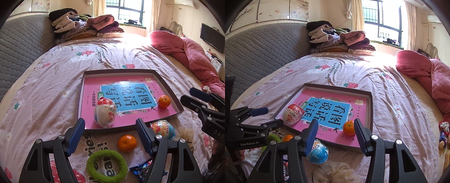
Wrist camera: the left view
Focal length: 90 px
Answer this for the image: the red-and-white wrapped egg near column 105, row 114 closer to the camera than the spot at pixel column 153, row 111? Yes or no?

Yes

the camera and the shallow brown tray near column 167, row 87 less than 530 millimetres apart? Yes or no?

Yes

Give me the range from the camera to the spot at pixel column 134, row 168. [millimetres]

115 millimetres

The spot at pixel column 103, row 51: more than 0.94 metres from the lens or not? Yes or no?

No

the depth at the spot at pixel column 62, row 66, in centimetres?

37.5 centimetres

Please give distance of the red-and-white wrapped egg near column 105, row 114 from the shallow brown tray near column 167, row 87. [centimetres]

25.0 centimetres

